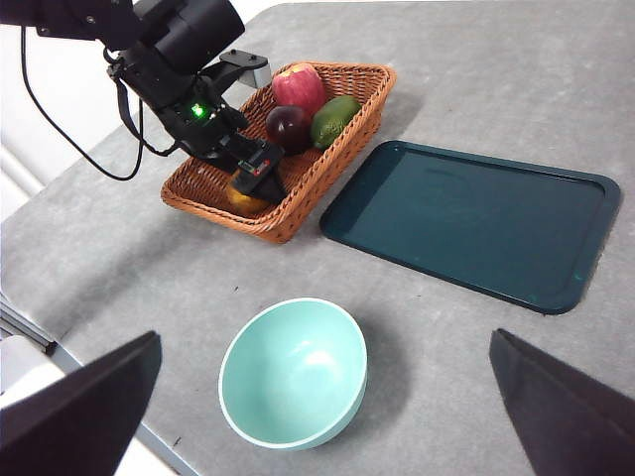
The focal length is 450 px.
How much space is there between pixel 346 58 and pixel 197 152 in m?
0.395

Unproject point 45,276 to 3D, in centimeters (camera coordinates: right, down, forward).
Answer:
(-37.0, 5.2, 59.3)

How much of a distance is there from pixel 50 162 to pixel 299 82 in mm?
1080

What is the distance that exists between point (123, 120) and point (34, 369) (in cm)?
29.0

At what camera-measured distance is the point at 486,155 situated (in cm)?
50.4

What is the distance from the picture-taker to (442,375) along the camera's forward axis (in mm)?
361

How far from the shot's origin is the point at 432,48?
26.95 inches

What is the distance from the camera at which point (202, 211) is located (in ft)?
1.593

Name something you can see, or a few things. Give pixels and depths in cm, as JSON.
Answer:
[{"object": "table", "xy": [476, 79], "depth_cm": 60.1}]

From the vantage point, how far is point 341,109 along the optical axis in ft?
1.773

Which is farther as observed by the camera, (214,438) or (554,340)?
(214,438)

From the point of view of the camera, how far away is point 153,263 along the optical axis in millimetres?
549

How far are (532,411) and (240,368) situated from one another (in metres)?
0.293

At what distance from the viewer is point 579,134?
485 millimetres

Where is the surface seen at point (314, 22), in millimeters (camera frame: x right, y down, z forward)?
(-22, -414, 867)

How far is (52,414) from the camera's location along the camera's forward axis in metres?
0.081

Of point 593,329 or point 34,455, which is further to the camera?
point 593,329

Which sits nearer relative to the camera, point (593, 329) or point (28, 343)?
point (593, 329)
